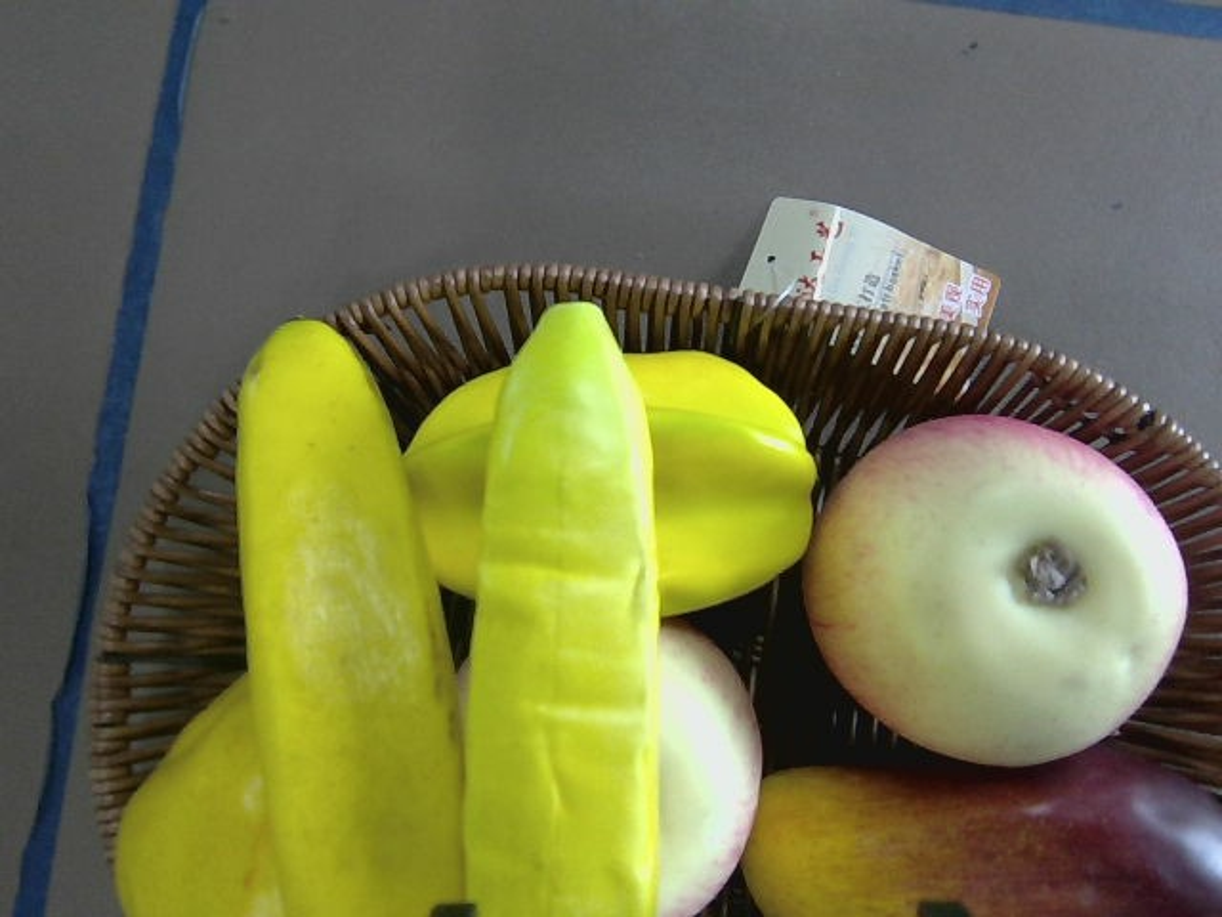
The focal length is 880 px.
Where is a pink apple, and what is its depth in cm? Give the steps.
Position in the image: (995, 574)
Edge pixels: (917, 742), (1069, 438)
Span in the image = √((1069 - 917)² + (742 - 438)²) = 340 px
Real span ≈ 7.6 cm
Depth = focal length × real span / span in the image = 880 × 7.6 / 340 = 19.7 cm
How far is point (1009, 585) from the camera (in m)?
0.182
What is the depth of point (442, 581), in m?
0.202
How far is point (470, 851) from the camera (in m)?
0.150
